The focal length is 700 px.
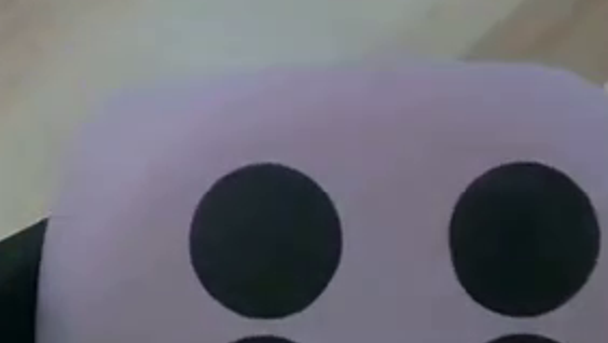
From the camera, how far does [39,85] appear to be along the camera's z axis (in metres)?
0.156

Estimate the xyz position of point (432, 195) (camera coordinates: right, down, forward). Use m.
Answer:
(0.013, 0.002, 0.072)

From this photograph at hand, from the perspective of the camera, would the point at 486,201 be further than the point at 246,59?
No

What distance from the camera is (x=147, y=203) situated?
0.073 metres

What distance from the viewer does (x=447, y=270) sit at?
2.82 inches

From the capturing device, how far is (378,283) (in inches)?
2.81

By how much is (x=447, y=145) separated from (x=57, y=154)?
4.33 inches

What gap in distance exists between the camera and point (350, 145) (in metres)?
0.072

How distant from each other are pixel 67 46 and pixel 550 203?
0.390ft

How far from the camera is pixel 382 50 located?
15.7 centimetres

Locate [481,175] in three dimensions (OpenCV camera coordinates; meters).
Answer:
(0.018, 0.000, 0.073)

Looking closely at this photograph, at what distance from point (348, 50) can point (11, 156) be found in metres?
0.080

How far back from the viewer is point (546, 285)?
0.072 metres

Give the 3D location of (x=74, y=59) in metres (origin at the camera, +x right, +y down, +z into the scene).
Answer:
(-0.052, -0.025, 0.156)

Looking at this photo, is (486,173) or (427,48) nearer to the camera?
(486,173)

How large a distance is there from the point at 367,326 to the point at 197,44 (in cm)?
10.1

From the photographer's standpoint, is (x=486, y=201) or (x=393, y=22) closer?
(x=486, y=201)

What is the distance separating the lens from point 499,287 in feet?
0.236

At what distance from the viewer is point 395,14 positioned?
15.7 cm

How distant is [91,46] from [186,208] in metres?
0.097
